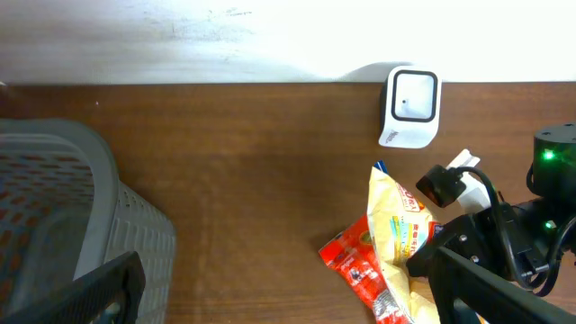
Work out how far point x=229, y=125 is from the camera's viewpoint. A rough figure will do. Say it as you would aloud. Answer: Fifty-seven centimetres.
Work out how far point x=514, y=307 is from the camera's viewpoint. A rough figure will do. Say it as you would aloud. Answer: Six centimetres.
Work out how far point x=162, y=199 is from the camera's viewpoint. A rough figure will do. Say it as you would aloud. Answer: Fifty-two centimetres.
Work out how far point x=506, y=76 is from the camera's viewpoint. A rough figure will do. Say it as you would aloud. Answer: Fifty-eight centimetres.
